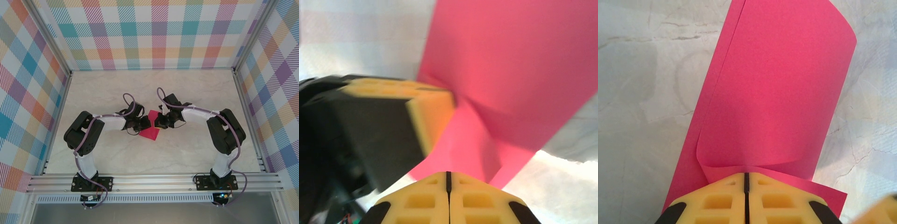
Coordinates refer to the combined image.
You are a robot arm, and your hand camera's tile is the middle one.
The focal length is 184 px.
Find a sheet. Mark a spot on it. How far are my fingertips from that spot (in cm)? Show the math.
Where the fingertips would meet: pixel (449, 181), depth ≈ 9.3 cm
Sheet: pixel (509, 60), depth ≈ 9.5 cm
Ahead = object depth − fingertip depth = 9.5 − 9.3 = 0.2 cm
Right of the fingertips ≈ 3.1 cm
Down from the fingertips ≈ -6.2 cm
Straight-line distance = √(ahead² + right² + down²) = √(0.2² + 3.1² + (-6.2)²) = 6.9 cm
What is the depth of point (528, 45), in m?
0.087
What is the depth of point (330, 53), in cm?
22.7
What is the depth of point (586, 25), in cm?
7.2
